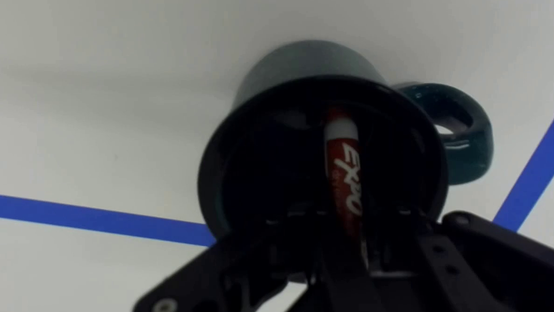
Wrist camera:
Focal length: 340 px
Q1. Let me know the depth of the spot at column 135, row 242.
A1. Around 279 mm.

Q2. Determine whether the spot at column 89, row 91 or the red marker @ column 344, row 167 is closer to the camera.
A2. The red marker @ column 344, row 167 is closer to the camera.

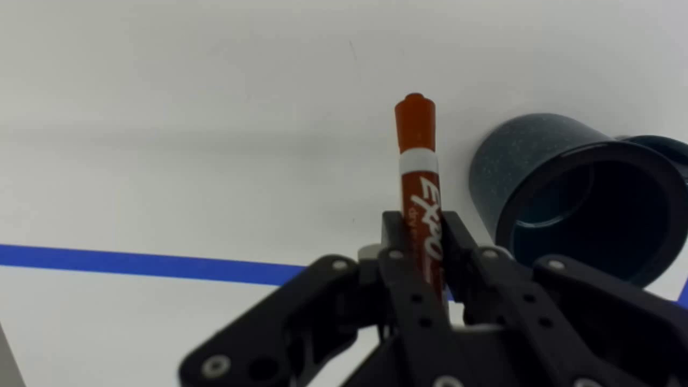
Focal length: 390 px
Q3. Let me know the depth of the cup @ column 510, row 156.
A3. Around 245 mm.

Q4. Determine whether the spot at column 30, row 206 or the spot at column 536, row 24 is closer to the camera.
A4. The spot at column 536, row 24 is closer to the camera.

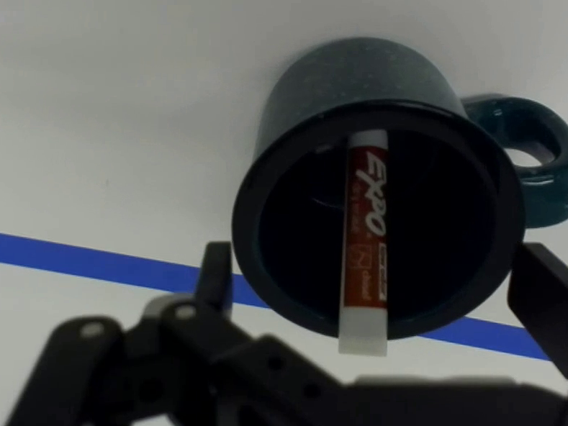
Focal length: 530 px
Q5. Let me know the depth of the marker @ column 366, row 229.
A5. Around 215 mm.

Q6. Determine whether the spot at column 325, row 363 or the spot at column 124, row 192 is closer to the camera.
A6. The spot at column 124, row 192 is closer to the camera.

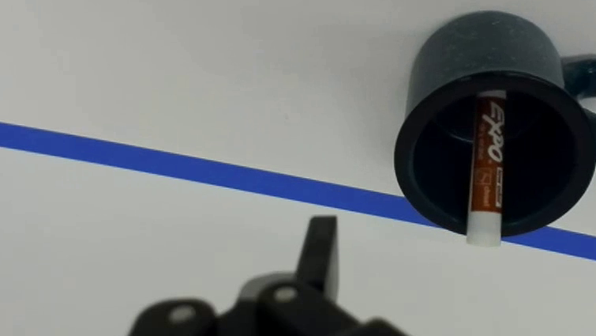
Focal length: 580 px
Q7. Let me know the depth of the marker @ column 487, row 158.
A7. Around 311 mm.

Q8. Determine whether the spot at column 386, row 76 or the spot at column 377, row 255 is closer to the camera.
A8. The spot at column 386, row 76 is closer to the camera.

